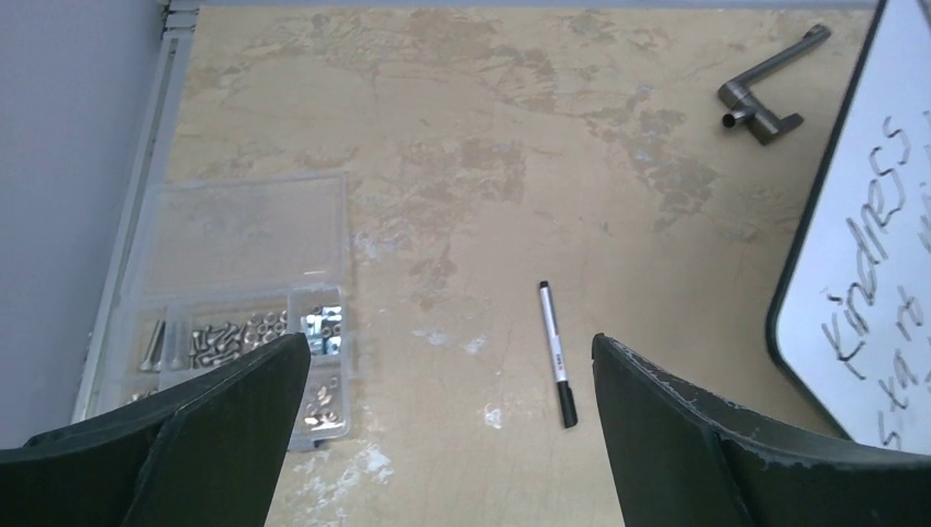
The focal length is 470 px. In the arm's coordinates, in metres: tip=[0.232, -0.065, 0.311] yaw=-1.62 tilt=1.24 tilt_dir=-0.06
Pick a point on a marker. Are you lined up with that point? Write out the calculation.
Marker: pixel (567, 403)
Spot straight below the gripper: (451, 425)
Error right in the picture ≈ 0.107 m
Error up in the picture ≈ 0.019 m
Picture right, in the arm's axes = (cos(yaw), sin(yaw)) = (cos(-1.62), sin(-1.62)) = (-0.049, -0.999)
Picture up, in the arm's axes = (-sin(yaw), cos(yaw)) = (0.999, -0.049)
Move = error right × picture right + error up × picture up = 0.107 × (-0.049, -0.999) + 0.019 × (0.999, -0.049) = (0.014, -0.108) m
Target = tip + move = (0.232, -0.065) + (0.014, -0.108) = (0.246, -0.173) m
Distance to move = √(0.014² + (-0.108)²) = 0.109 m
Lined up (within 0.02 m)? 0.109 ≥ 0.02, so no
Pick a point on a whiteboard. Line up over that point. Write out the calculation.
Whiteboard: pixel (848, 324)
Spot straight below the gripper: (451, 425)
Error right in the picture ≈ 0.283 m
Error up in the picture ≈ 0.057 m
Picture right, in the arm's axes = (cos(yaw), sin(yaw)) = (cos(-1.62), sin(-1.62)) = (-0.049, -0.999)
Picture up, in the arm's axes = (-sin(yaw), cos(yaw)) = (0.999, -0.049)
Move = error right × picture right + error up × picture up = 0.283 × (-0.049, -0.999) + 0.057 × (0.999, -0.049) = (0.043, -0.286) m
Target = tip + move = (0.232, -0.065) + (0.043, -0.286) = (0.275, -0.351) m
Distance to move = √(0.043² + (-0.286)²) = 0.289 m
Lined up already (within 0.02 m)? 0.289 ≥ 0.02, so no
